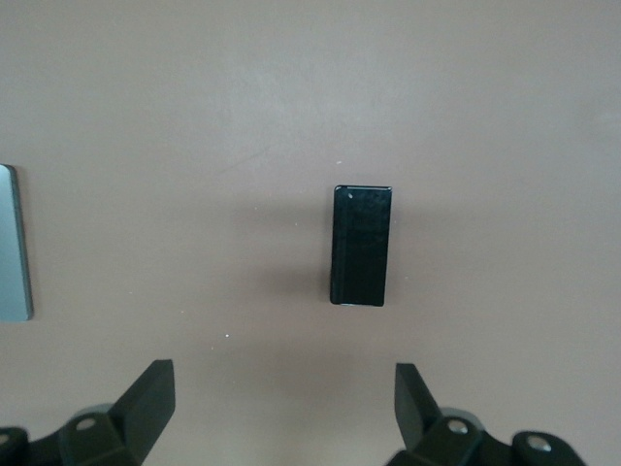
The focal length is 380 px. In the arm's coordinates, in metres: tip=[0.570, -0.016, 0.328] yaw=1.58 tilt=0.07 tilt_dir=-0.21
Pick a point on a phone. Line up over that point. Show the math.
Phone: at (361, 227)
Where the gripper would land: (305, 234)
Gap right in the image ≈ 0.071 m
Gap up in the image ≈ 0.010 m
Image right, in the arm's axes = (cos(yaw), sin(yaw)) = (cos(1.58), sin(1.58)) = (-0.009, 1.000)
Image up, in the arm's axes = (-sin(yaw), cos(yaw)) = (-1.000, -0.009)
Move = gap right × image right + gap up × image up = 0.071 × (-0.009, 1.000) + 0.010 × (-1.000, -0.009) = (-0.011, 0.071) m
Goal = tip + move = (0.570, -0.016) + (-0.011, 0.071) = (0.559, 0.055) m
Length of the move = √((-0.011)² + 0.071²) = 0.072 m
Lined up already (within 0.02 m)? 0.072 ≥ 0.02, so no
